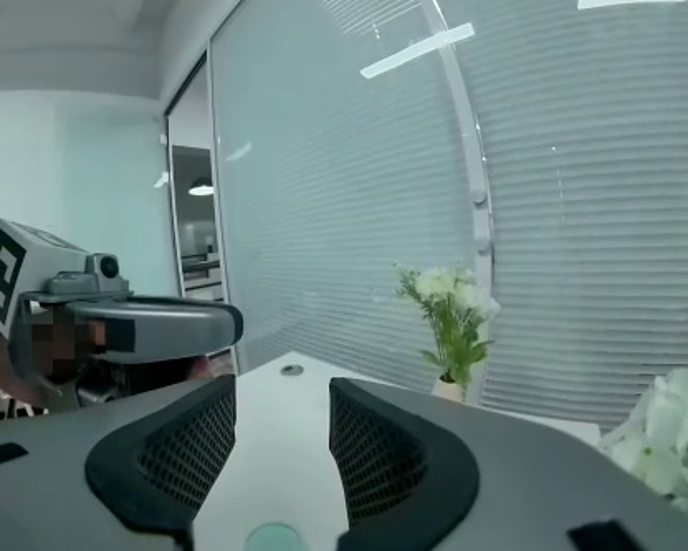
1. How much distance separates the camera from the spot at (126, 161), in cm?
129.9 centimetres.
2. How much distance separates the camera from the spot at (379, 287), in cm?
69.8 centimetres.
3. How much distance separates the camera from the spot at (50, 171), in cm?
86.3 centimetres.
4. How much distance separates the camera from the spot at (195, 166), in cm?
178.4 centimetres.
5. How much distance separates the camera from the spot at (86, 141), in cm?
103.4 centimetres.
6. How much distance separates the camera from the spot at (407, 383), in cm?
69.2 centimetres.
